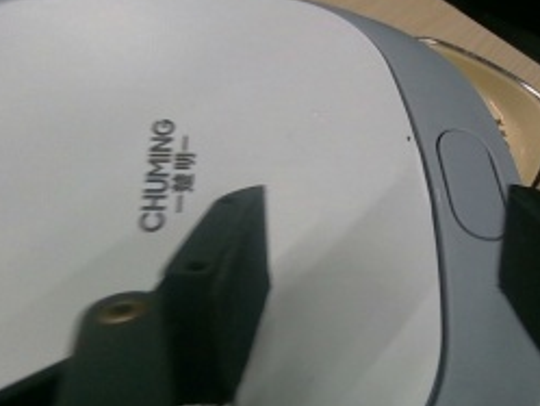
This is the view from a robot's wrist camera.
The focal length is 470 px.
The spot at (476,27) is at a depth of 559 mm.
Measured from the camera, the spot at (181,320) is 72 mm away.
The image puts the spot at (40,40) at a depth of 165 mm.
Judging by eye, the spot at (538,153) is 310 mm from the camera.
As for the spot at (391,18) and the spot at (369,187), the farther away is the spot at (391,18).
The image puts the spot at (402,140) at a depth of 146 mm.
